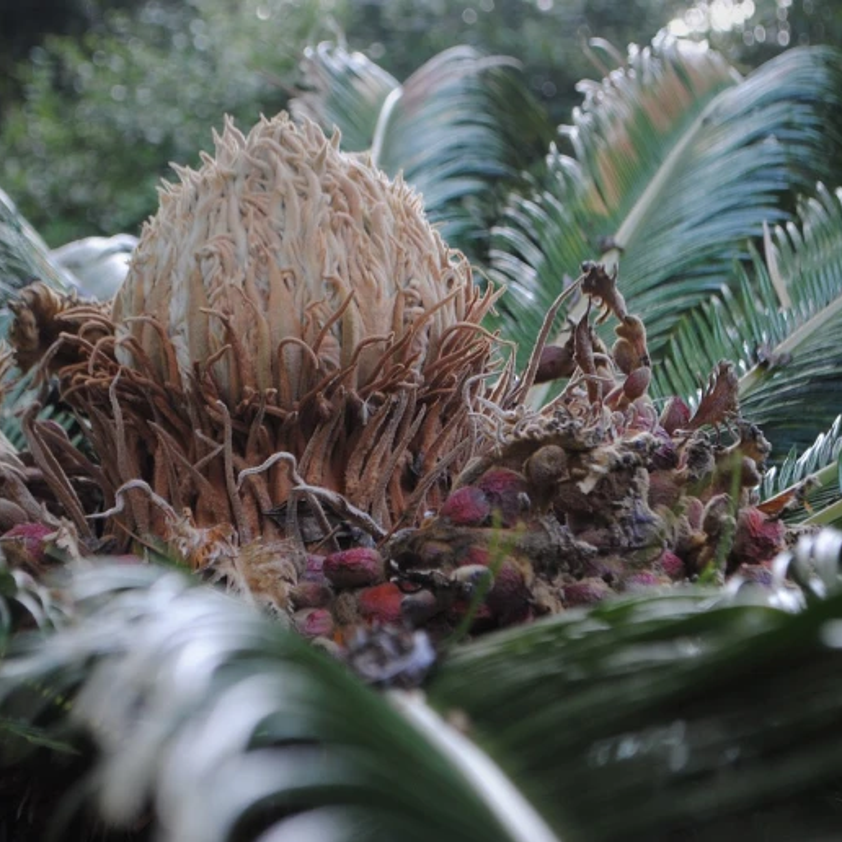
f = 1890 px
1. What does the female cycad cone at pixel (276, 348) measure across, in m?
0.26 m
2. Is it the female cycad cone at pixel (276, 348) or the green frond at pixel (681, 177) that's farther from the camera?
The green frond
